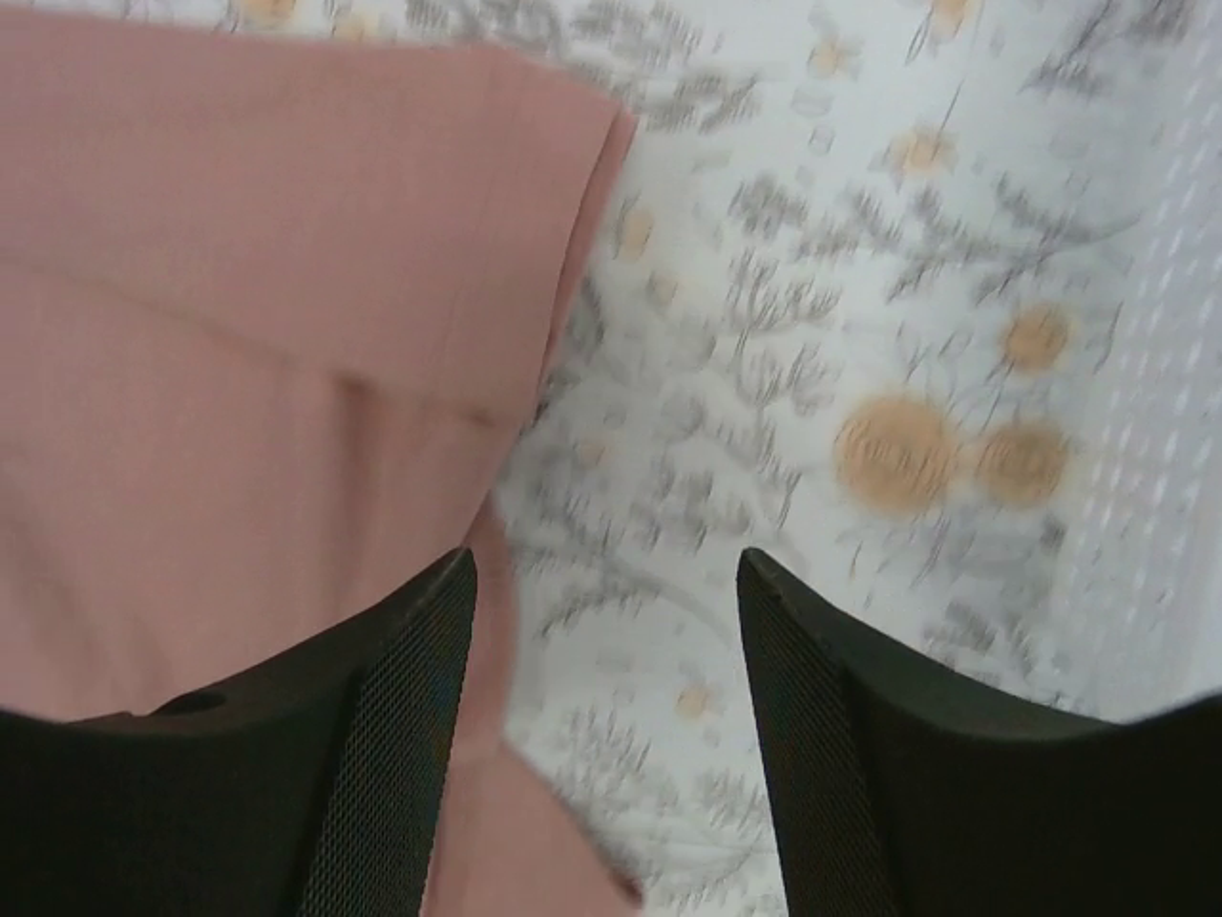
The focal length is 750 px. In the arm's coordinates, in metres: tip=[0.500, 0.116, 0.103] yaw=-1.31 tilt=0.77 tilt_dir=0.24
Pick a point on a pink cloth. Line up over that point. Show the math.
Pink cloth: pixel (291, 262)
Spot straight below the gripper: (602, 497)
Offset right in the picture: about -0.093 m
Offset up in the picture: about 0.071 m
Picture right, in the arm's axes = (cos(yaw), sin(yaw)) = (cos(-1.31), sin(-1.31)) = (0.258, -0.966)
Picture up, in the arm's axes = (-sin(yaw), cos(yaw)) = (0.966, 0.258)
Move = offset right * picture right + offset up * picture up = -0.093 * (0.258, -0.966) + 0.071 * (0.966, 0.258) = (0.045, 0.108) m
Goal = tip + move = (0.500, 0.116) + (0.045, 0.108) = (0.545, 0.224) m
Distance to move = sqrt(0.045^2 + 0.108^2) = 0.117 m
Lined up before the move (within 0.02 m)? 0.117 >= 0.02, so no
